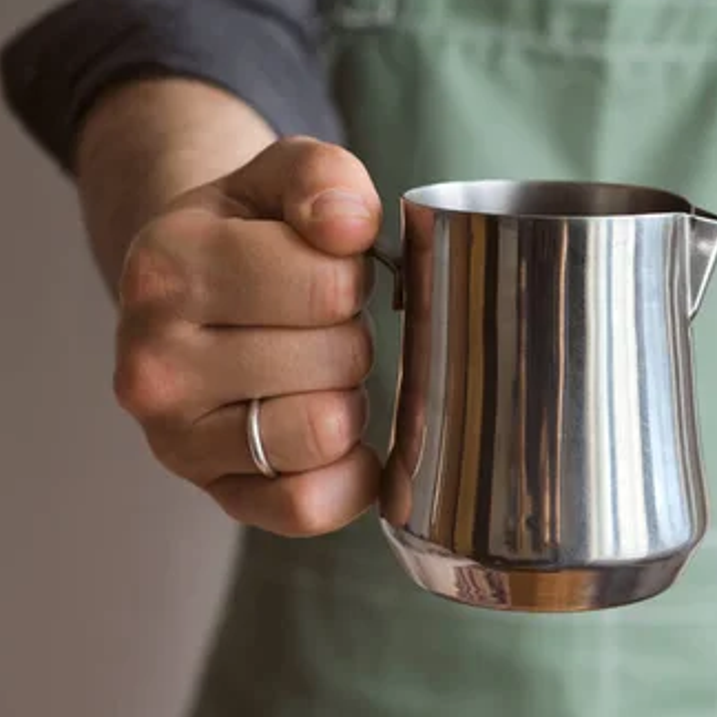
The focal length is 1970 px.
The estimated width of the metal milk pitcher is 8 cm.
The metal milk pitcher sits 50 cm from the camera.
Taking its longest dimension, the metal milk pitcher measures about 11 cm.
